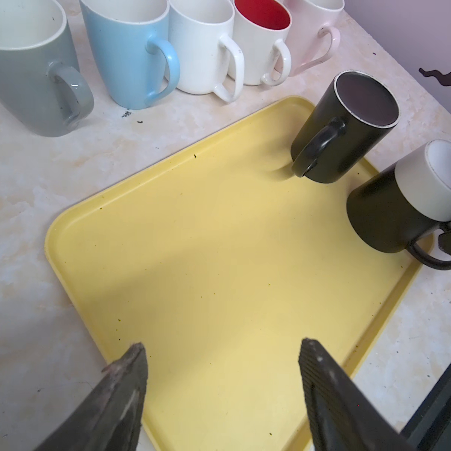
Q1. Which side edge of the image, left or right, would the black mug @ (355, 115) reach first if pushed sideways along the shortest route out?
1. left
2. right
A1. 2

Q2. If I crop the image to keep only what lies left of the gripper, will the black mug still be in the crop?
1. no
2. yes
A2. 1

